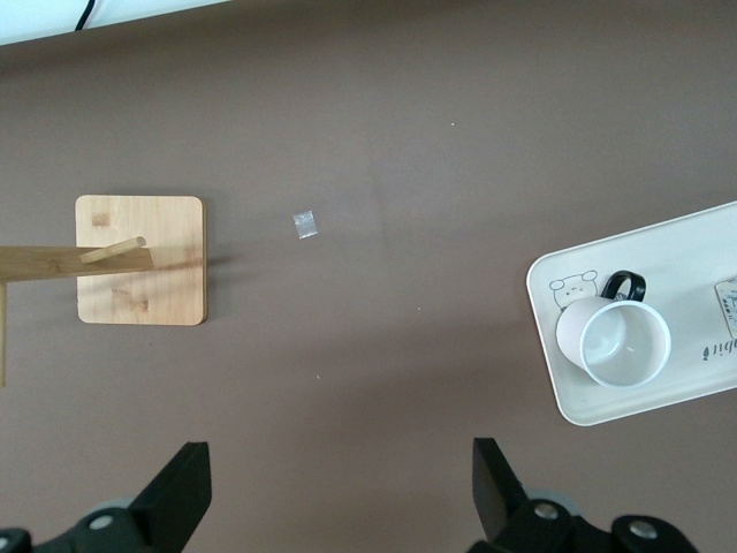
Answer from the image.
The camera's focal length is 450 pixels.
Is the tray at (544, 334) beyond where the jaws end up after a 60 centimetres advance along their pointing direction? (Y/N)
N
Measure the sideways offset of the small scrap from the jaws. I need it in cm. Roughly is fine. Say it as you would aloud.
seven centimetres to the left
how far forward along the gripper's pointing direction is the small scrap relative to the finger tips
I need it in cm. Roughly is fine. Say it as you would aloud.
forty centimetres
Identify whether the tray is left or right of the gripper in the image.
right
